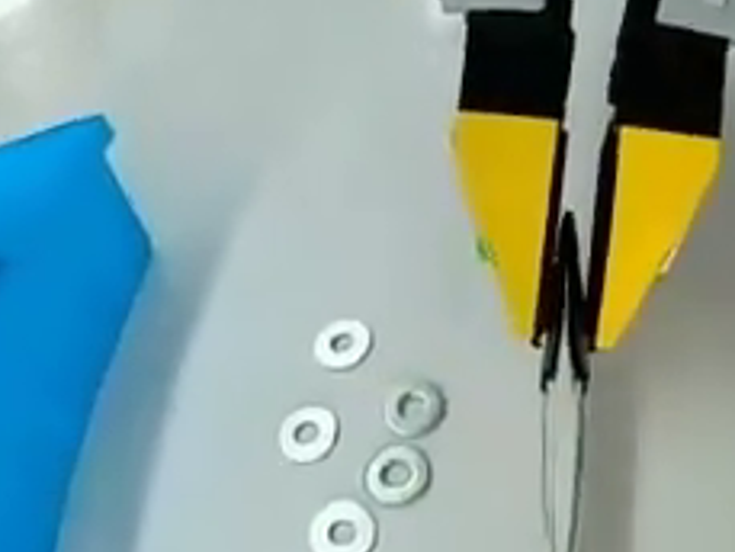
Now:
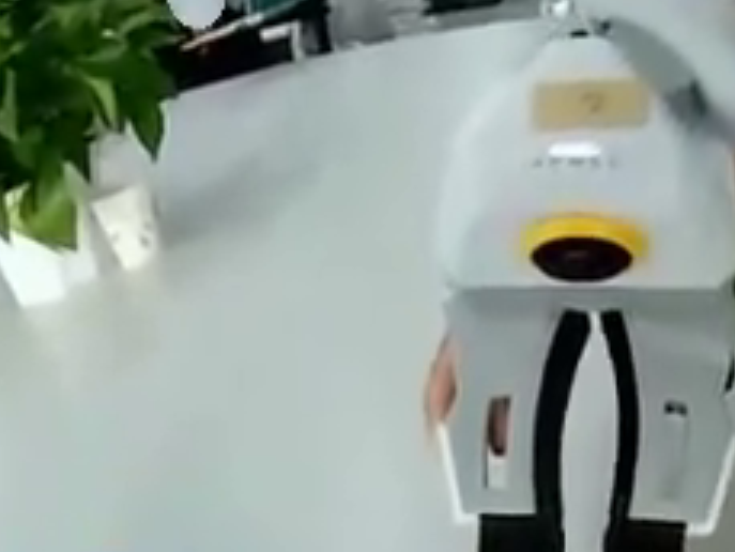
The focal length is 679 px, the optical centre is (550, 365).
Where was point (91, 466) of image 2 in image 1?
[38, 118]
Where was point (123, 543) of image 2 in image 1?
hidden
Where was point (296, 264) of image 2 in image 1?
out of view
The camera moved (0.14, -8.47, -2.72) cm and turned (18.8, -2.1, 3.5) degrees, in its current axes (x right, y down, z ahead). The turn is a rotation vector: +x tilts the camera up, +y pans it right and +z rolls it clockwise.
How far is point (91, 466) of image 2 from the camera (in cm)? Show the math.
Match in image 1: (38, 118)
Lens distortion: too large to triangulate
Depth: about 34.7 cm
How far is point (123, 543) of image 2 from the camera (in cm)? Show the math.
Match in image 1: hidden, so can't triangulate
Depth: about 29.5 cm
